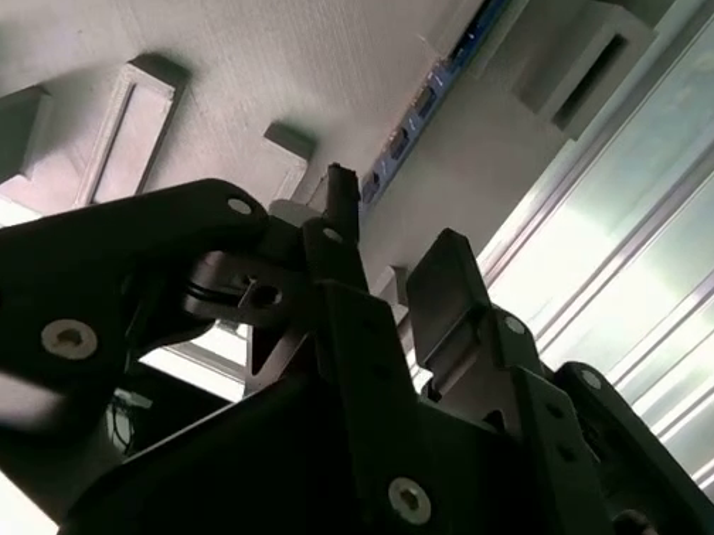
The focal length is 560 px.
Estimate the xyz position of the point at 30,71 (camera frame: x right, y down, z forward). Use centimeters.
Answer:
(-10.8, -6.5, 18.2)

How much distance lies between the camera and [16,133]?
0.595 ft

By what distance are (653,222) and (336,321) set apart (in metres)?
0.167

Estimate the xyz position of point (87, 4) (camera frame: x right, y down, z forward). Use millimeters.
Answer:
(-84, -81, 171)

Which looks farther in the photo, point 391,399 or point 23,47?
point 23,47

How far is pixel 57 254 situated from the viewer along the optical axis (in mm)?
81

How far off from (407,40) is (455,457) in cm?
13.6

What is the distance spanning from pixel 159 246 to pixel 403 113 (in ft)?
0.381

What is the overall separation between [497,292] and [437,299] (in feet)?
0.290

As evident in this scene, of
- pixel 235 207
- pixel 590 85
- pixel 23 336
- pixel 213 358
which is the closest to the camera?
pixel 23 336

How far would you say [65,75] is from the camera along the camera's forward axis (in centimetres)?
18.2

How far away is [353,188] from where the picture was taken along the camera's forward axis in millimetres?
143

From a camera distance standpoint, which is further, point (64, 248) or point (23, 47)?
point (23, 47)

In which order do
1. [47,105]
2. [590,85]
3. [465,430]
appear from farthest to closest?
[47,105] → [590,85] → [465,430]

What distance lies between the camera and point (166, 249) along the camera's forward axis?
93mm

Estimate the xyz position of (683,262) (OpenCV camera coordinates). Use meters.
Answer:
(0.127, -0.002, 0.218)

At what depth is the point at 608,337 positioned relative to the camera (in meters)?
0.236

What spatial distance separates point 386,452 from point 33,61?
0.179 meters

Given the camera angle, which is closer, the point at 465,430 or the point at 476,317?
the point at 465,430

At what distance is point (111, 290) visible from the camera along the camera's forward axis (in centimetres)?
7.9

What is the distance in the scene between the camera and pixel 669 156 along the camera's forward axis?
19.8cm

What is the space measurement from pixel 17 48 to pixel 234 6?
0.241 feet

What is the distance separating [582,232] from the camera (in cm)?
21.3
